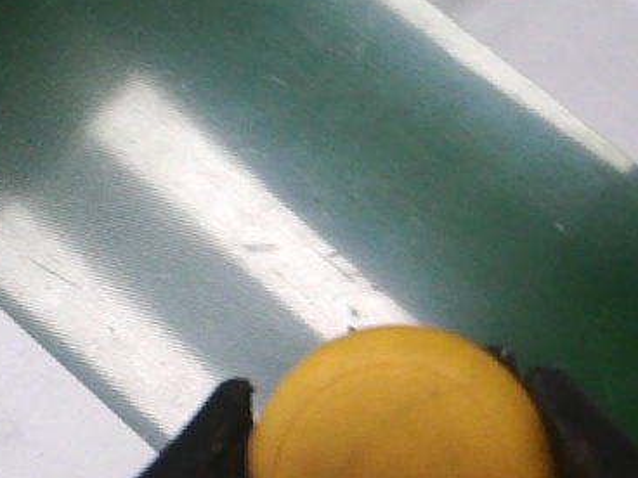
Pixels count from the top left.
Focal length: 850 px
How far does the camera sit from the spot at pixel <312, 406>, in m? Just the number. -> 0.096
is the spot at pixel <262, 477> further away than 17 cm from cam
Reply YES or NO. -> NO
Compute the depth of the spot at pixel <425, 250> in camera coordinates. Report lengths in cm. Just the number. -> 23.7
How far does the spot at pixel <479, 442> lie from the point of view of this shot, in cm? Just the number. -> 9.1
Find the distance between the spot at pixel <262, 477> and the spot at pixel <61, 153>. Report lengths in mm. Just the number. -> 179
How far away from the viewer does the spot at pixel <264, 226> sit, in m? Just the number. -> 0.244
